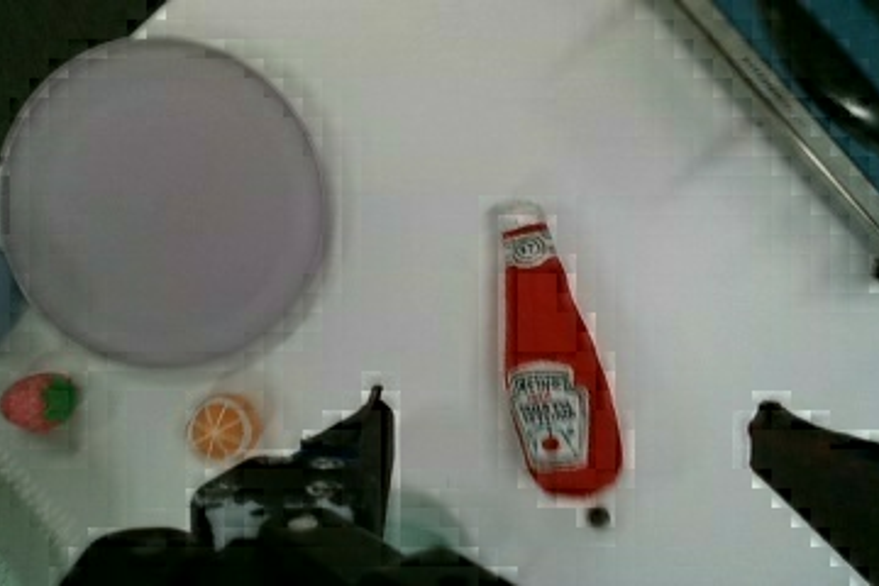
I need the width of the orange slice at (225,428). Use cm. 5.1cm
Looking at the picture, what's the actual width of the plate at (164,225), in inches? 8.8in
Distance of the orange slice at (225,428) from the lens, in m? 0.549m
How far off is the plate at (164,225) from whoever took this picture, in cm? 54.4cm
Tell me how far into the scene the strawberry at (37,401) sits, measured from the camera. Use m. 0.525m
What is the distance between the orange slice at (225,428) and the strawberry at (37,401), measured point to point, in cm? 12.8cm
